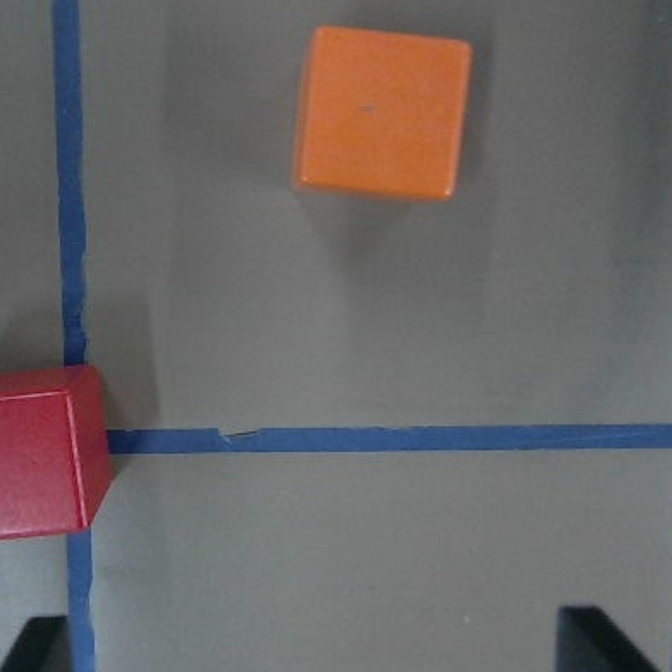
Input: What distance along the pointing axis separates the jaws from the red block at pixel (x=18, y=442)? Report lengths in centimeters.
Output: approximately 10.3 cm
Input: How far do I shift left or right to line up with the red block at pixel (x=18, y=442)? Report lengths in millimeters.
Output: 88 mm left
